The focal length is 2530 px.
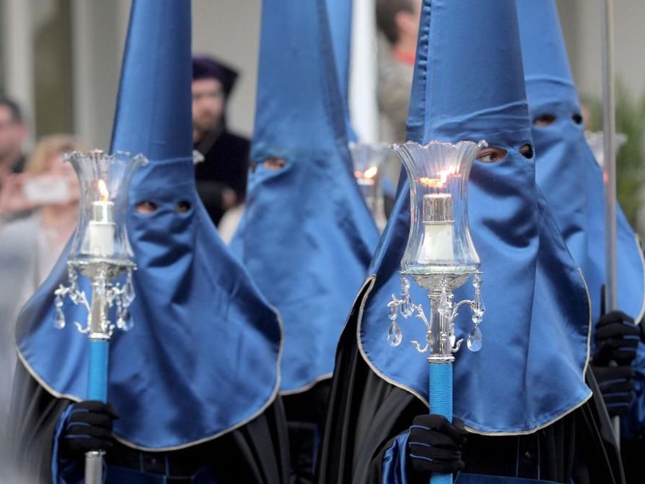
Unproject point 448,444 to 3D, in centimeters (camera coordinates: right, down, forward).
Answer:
(34, 55, 680)

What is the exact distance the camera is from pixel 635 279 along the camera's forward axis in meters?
9.46

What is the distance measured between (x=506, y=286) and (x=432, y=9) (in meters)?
0.92

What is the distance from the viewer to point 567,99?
929 cm

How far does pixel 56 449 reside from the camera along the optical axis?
8.16 m

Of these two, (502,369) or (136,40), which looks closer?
(502,369)

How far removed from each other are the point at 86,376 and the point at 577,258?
185 centimetres

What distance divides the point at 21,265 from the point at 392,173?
38.0ft

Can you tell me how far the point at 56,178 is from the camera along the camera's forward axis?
1260cm

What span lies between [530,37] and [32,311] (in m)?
2.18

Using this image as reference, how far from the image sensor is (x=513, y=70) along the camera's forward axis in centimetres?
752

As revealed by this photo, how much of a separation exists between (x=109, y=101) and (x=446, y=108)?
11.7 m

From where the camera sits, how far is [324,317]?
9.63 metres

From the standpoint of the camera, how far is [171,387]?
8557 millimetres

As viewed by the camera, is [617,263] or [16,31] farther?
[16,31]

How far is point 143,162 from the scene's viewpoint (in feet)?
27.1

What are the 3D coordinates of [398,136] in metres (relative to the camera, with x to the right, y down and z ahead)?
(0.48, -0.67, 15.98)

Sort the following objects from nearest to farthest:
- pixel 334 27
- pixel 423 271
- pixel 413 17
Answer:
pixel 423 271, pixel 334 27, pixel 413 17

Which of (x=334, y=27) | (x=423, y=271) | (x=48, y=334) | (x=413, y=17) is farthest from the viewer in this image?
(x=413, y=17)

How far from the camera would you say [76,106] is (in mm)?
18912

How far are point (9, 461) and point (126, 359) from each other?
9.90 feet

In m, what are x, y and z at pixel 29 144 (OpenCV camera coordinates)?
(-2.03, -0.67, 17.45)
